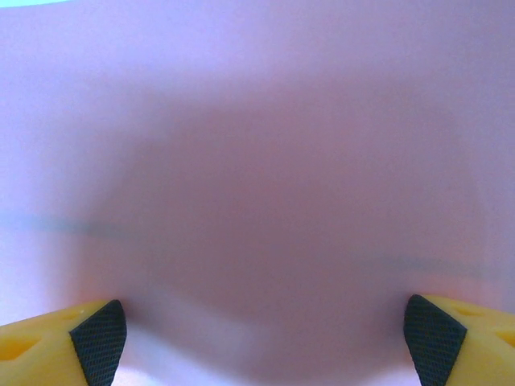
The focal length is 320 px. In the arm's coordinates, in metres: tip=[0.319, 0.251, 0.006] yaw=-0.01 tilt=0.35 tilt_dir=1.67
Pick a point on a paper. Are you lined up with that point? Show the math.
Paper: at (257, 161)
Spot straight below the gripper: (264, 313)
Error right in the image ≈ -0.001 m
Error up in the image ≈ 0.044 m
Image right, in the arm's axes = (cos(yaw), sin(yaw)) = (cos(-0.01), sin(-0.01)) = (1.000, -0.010)
Image up, in the arm's axes = (-sin(yaw), cos(yaw)) = (0.010, 1.000)
Move = error right * image right + error up * image up = -0.001 * (1.000, -0.010) + 0.044 * (0.010, 1.000) = (-0.001, 0.044) m
Goal = tip + move = (0.319, 0.251) + (-0.001, 0.044) = (0.318, 0.295) m
Length of the move = sqrt((-0.001)^2 + 0.044^2) = 0.044 m
Lined up (within 0.02 m)? 0.044 >= 0.02, so no
